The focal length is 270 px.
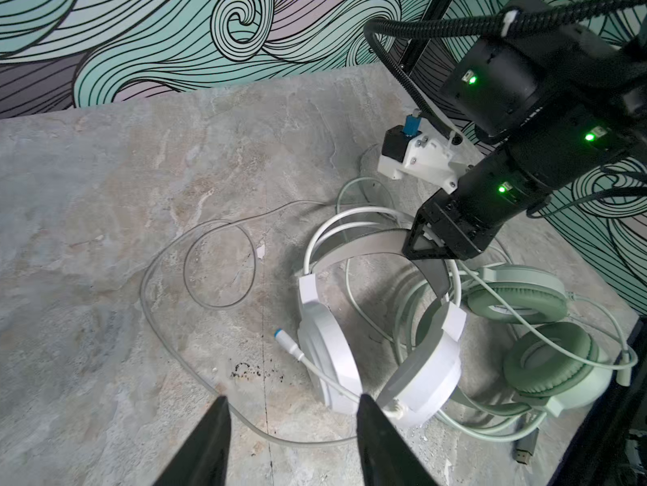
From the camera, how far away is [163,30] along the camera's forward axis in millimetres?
391

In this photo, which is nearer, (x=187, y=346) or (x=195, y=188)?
(x=187, y=346)

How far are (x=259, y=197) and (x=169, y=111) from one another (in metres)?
0.204

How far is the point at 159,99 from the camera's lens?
1.393ft

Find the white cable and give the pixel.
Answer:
(142, 295)

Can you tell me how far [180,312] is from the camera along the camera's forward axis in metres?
0.291

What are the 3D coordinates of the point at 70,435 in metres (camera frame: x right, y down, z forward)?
(-0.225, 0.160, 0.213)

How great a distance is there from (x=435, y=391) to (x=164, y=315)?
10.85 inches

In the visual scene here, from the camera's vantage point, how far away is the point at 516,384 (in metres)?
0.352

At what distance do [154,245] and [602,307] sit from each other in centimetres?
71.2

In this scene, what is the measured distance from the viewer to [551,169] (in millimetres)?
224

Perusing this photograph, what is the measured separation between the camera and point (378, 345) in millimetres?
353

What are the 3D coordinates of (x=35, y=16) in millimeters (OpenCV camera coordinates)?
(-349, -258, 298)

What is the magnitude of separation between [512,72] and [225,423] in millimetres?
259

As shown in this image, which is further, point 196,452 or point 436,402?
point 436,402

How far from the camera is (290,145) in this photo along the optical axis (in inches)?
18.59

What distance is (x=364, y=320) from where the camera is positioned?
14.28 inches

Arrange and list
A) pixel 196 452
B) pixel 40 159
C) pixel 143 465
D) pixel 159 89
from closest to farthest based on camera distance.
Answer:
pixel 196 452
pixel 143 465
pixel 40 159
pixel 159 89
